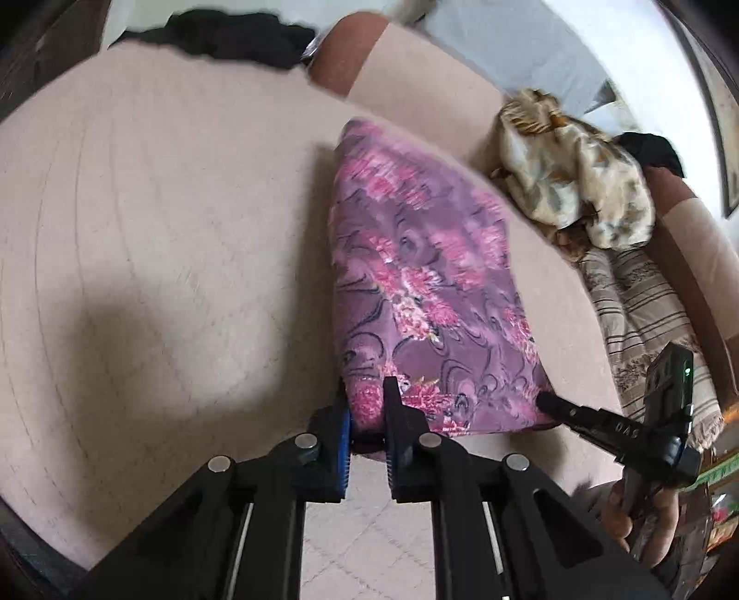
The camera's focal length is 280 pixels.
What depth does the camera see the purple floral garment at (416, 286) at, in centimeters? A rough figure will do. 18cm.
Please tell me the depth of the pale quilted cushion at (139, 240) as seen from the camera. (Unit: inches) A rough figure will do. 5in.
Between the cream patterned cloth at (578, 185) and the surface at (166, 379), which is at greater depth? The cream patterned cloth at (578, 185).
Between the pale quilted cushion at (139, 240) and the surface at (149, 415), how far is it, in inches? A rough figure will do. 4in.
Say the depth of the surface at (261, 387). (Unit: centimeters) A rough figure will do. 14cm.
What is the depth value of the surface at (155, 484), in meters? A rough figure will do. 0.08m.
